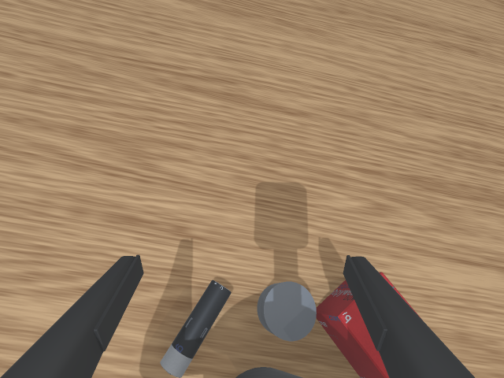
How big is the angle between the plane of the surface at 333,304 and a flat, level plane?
90°
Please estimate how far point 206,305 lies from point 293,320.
5.0 cm
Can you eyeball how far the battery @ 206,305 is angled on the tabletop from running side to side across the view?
59°
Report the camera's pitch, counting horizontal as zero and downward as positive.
67°
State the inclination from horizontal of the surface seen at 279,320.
0°
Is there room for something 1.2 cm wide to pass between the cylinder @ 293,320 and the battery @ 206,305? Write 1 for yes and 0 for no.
1
